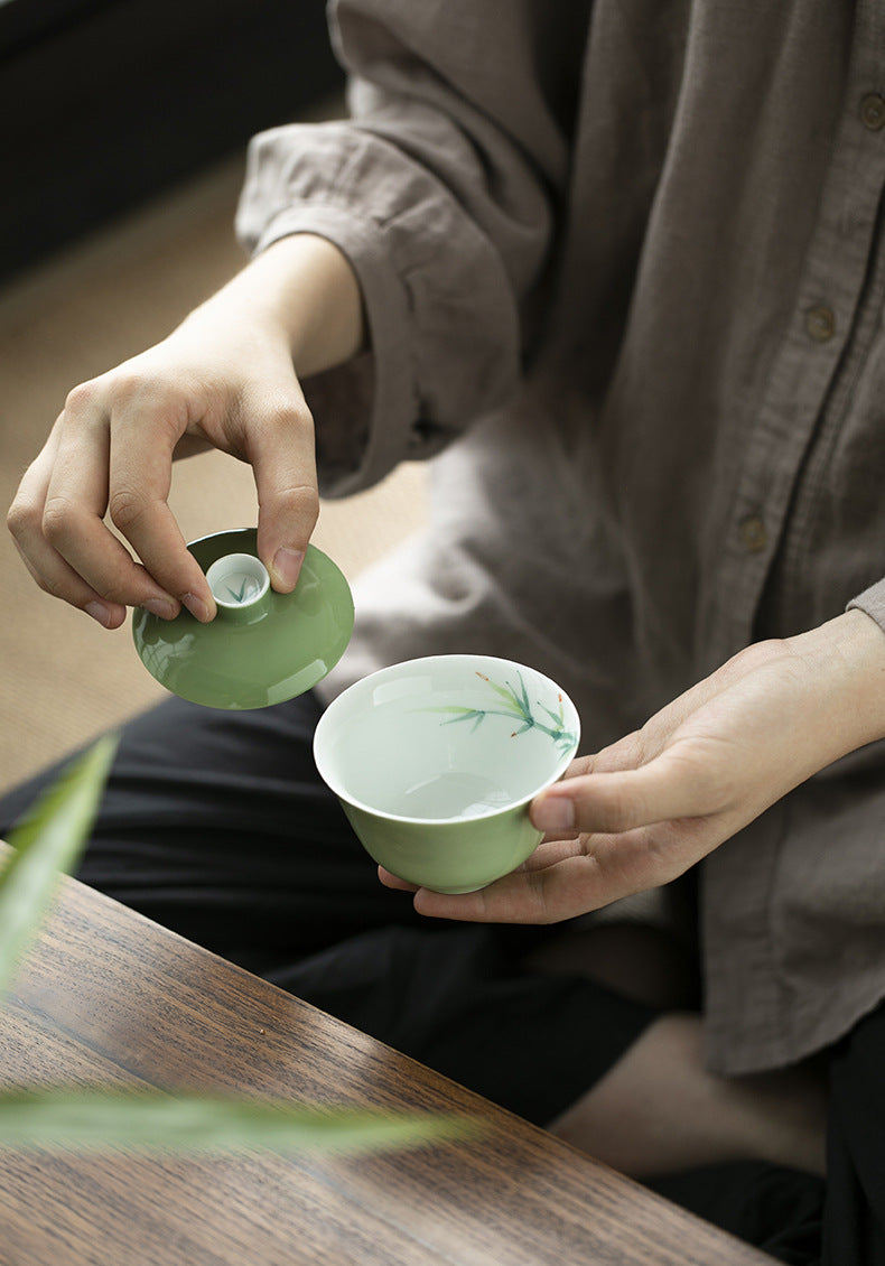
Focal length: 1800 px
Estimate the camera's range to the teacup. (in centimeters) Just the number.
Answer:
68.0
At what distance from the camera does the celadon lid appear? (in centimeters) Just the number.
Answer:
64.2
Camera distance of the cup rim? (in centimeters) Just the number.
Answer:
58.8
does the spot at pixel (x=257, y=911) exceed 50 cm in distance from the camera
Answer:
yes
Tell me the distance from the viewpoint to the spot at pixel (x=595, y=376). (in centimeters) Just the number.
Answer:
91.2
